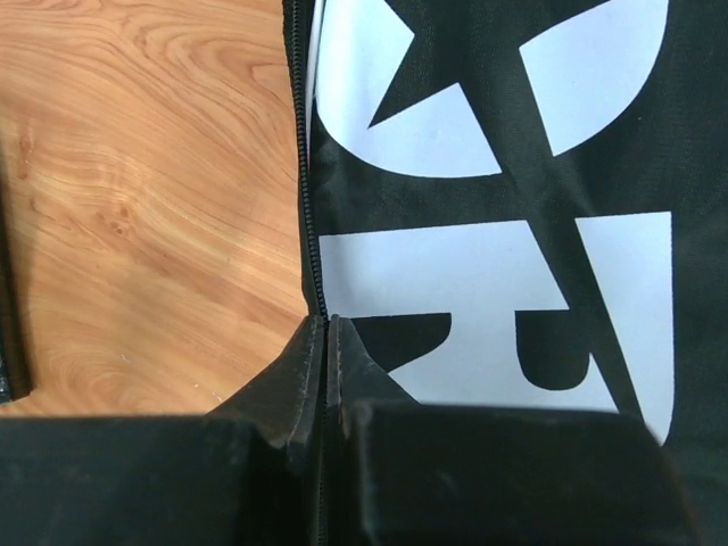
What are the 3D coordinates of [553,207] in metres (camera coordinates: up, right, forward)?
(0.024, 0.070, 0.187)

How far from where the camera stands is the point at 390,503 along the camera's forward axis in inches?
1.23

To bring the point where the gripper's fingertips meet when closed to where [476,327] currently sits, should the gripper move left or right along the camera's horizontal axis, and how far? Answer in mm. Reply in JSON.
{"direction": "right", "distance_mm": 62}

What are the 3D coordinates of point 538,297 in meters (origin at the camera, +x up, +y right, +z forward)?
(-0.009, 0.066, 0.192)

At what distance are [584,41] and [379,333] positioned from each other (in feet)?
0.439

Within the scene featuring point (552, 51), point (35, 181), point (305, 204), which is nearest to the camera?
point (552, 51)

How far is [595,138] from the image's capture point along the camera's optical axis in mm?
179

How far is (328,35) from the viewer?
0.205 meters

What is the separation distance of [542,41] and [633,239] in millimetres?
78

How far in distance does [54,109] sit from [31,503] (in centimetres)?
31.8

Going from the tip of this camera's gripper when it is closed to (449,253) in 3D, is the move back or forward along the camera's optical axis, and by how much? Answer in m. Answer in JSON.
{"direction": "forward", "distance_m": 0.052}

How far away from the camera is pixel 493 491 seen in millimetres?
32

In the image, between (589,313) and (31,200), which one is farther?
(31,200)

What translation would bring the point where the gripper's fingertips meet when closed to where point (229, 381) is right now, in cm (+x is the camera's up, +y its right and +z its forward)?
(-4.0, -5.3, 10.4)

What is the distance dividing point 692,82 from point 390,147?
104mm

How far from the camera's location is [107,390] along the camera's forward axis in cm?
28.3

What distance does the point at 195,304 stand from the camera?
25.5 cm

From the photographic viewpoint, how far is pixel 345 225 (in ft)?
0.696

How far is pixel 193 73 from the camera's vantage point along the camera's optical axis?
0.792 ft

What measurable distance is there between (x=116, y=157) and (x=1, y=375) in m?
0.158

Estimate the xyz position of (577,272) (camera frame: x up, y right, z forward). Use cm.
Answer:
(0.0, 7.9, 18.7)

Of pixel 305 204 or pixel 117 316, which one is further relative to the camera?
pixel 117 316

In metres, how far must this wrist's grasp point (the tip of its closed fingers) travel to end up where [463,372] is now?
0.083

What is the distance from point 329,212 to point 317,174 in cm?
1.7

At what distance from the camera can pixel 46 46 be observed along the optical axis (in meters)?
0.274

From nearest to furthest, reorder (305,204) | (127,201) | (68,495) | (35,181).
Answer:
(68,495)
(305,204)
(127,201)
(35,181)

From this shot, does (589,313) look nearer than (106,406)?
Yes
